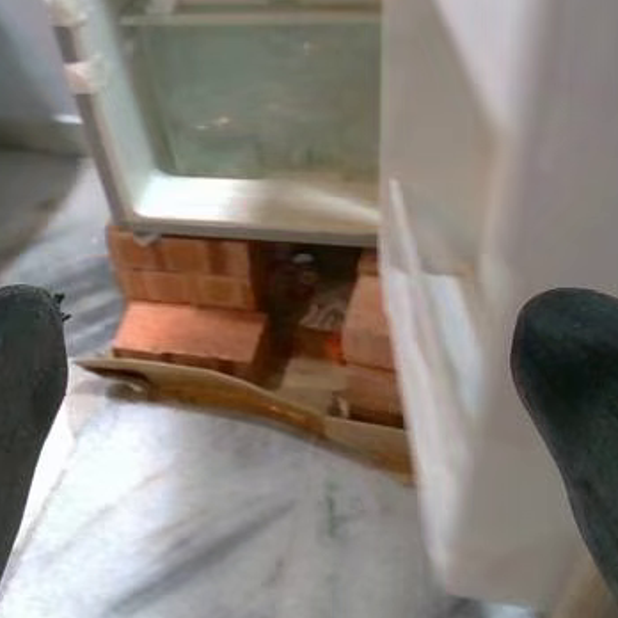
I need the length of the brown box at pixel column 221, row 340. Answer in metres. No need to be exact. 0.21 m.
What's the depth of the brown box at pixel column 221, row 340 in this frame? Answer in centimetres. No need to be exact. 99 cm.
